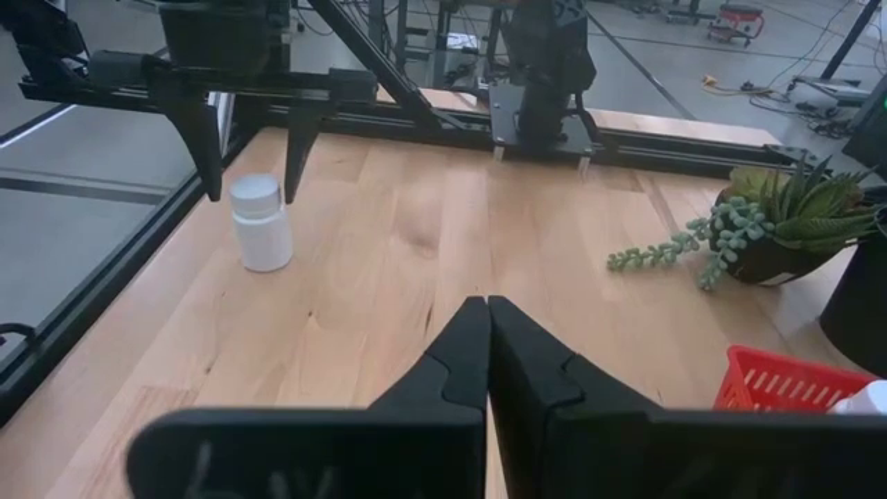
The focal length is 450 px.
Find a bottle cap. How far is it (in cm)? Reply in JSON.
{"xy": [254, 191], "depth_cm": 32.7}
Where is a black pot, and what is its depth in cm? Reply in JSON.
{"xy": [854, 313], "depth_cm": 34.2}
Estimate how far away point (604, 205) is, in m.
0.495
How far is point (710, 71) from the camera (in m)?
3.816
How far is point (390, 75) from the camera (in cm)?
51.9
